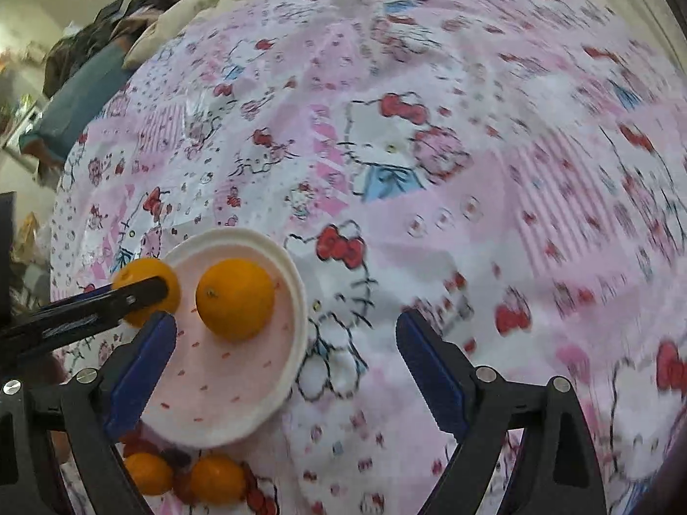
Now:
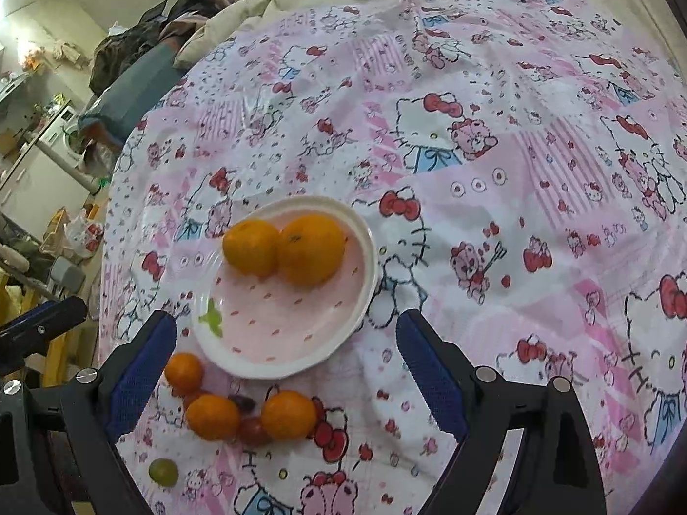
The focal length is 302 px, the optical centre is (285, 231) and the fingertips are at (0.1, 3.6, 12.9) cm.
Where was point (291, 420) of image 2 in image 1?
[223, 482]
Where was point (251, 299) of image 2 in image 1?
[180, 346]
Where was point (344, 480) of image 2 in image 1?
out of view
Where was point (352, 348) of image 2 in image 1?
[280, 421]
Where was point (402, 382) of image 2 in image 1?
[331, 466]
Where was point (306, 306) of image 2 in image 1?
[234, 362]
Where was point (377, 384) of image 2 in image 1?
[304, 464]
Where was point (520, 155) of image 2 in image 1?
[500, 178]
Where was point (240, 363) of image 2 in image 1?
[168, 421]
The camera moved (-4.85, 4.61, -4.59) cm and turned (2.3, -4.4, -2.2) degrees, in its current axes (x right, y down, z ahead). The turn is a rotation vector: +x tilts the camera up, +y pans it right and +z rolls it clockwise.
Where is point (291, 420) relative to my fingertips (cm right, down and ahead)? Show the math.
In image 1: (223, 482)
Lens distortion: too large to triangulate
Estimated depth ≈ 19.1 cm
Right of the camera ≈ 0.5 cm
Down from the camera ≈ 14.0 cm
From the fingertips = (right, down, depth) − fingertips = (0.5, 14.0, 19.1) − (0.1, 3.6, 12.9) = (0.4, 10.4, 6.2) cm
Between the fingers? no
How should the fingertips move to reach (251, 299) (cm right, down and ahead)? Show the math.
In image 1: (180, 346)
Lens distortion: too large to triangulate
Estimated depth ≈ 30.9 cm
Right of the camera ≈ -3.6 cm
Down from the camera ≈ 7.2 cm
From the fingertips = (right, down, depth) − fingertips = (-3.6, 7.2, 30.9) − (0.1, 3.6, 12.9) = (-3.7, 3.6, 18.0) cm
Between the fingers? no
